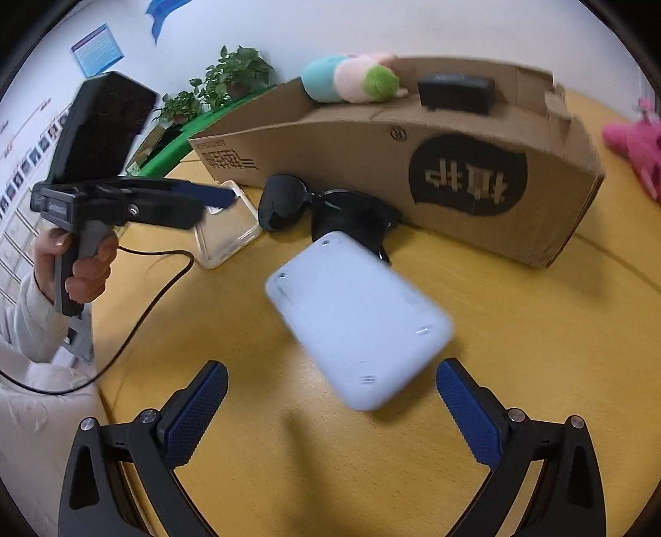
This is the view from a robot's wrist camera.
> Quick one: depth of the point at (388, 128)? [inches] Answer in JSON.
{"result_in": 5}
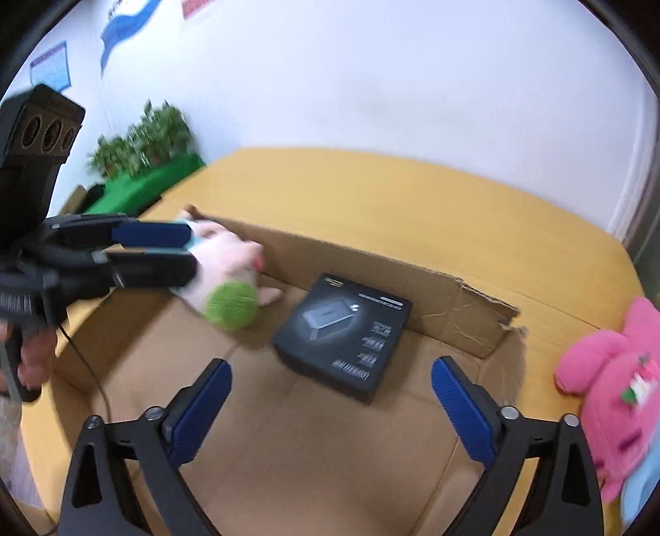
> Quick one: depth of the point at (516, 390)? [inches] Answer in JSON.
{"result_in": 5}
